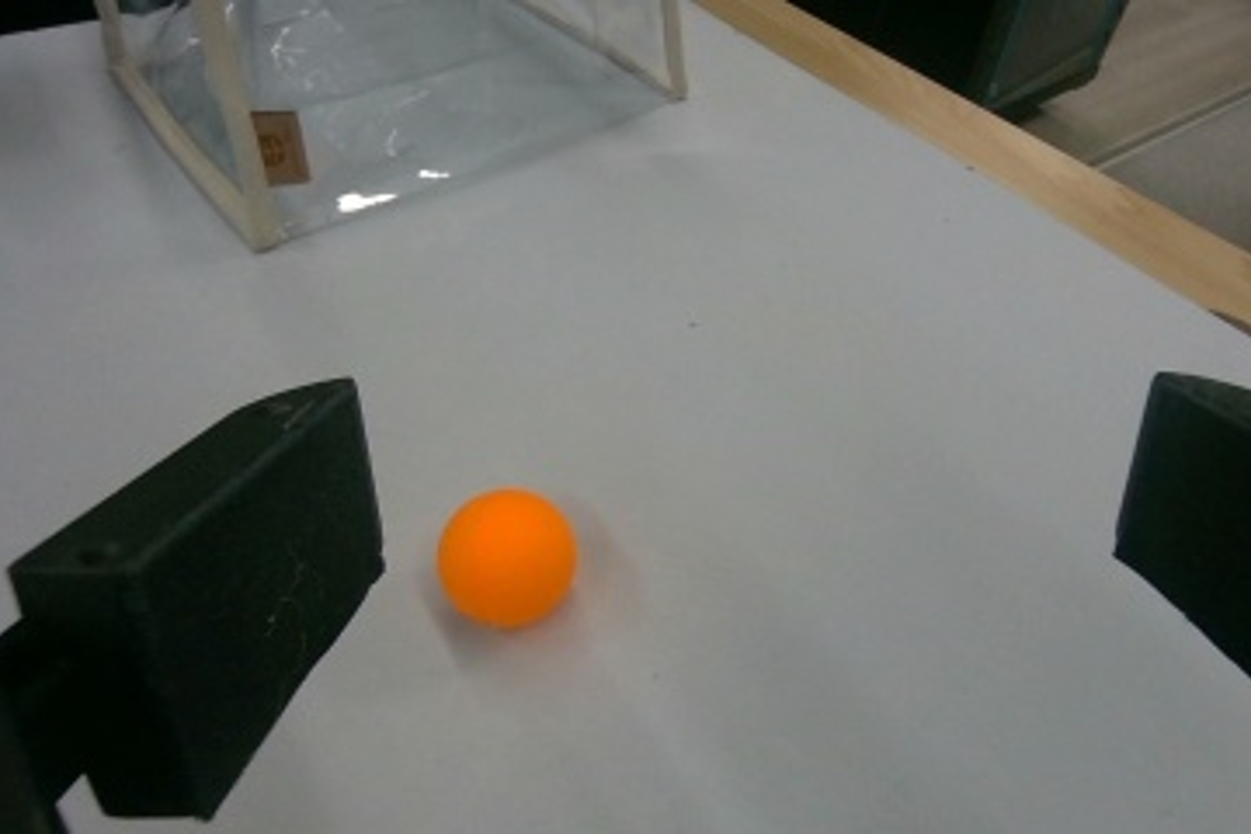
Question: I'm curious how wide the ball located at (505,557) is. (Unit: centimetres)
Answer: I'd put it at 4.0 cm.

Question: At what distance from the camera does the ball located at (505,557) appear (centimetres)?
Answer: About 20.8 cm.

